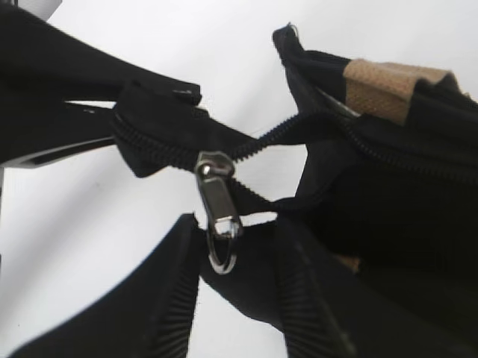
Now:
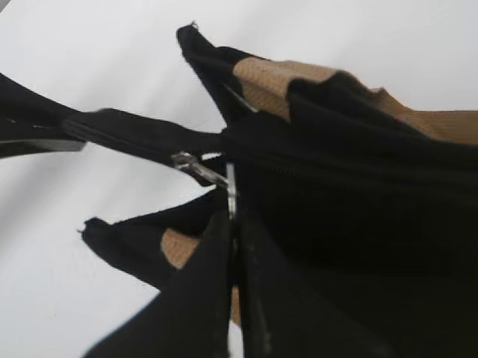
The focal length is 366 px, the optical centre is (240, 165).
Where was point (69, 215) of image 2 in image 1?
[119, 235]
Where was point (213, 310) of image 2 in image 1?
on the gripper
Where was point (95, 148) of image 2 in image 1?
hidden
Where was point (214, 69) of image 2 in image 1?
[317, 73]
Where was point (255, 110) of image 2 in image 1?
[358, 114]
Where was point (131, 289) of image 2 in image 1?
hidden
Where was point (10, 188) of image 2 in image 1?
[58, 208]
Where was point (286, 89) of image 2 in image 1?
[412, 90]
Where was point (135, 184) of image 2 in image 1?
[187, 202]
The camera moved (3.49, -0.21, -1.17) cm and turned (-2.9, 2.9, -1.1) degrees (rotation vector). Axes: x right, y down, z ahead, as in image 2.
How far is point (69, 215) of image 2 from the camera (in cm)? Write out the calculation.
Same point in image 1: (119, 235)
Lens distortion: small
With the camera's turn undone = (119, 235) rotated by (2.9, -2.9, 1.1) degrees = (98, 215)
Disparity in x = 98 - 69 = 29 px
Pixels from centre = 98 - 240 = -142 px
Depth = (focal length * move right - pixels from centre * move ahead) / disparity = (366 * 3.49 - (-142) * (-1.17)) / 29 = (1277.34 - 166.14) / 29 = 1111.2 / 29 = 38.3 cm
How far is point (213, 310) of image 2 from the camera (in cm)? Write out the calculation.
Same point in image 1: it moves with the camera, so can't triangulate
Depth ≈ 6.8 cm
